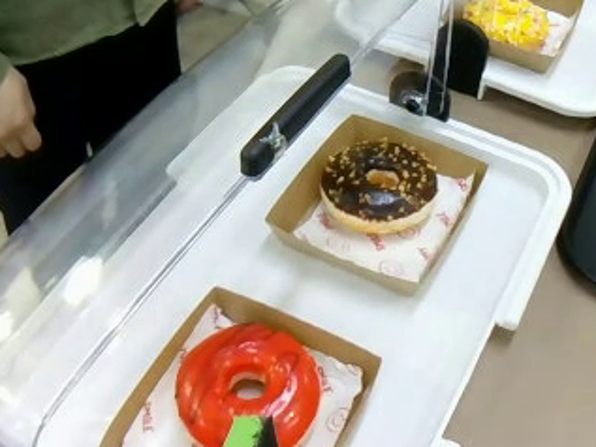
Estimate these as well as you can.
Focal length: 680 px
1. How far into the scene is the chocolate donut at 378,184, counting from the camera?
54 cm.
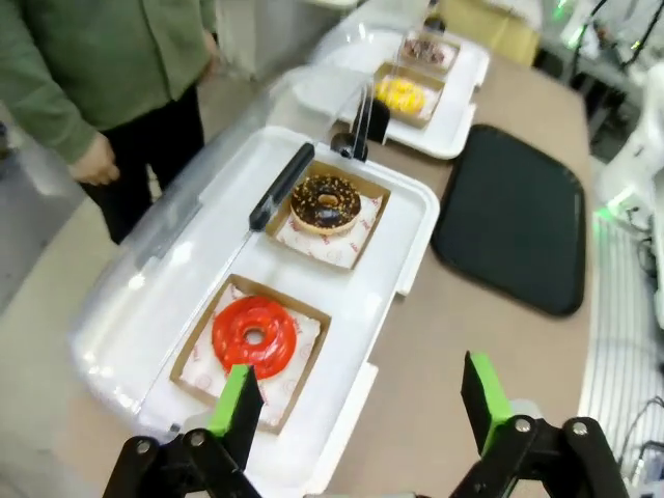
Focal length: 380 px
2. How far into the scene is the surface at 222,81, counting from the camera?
181 cm.
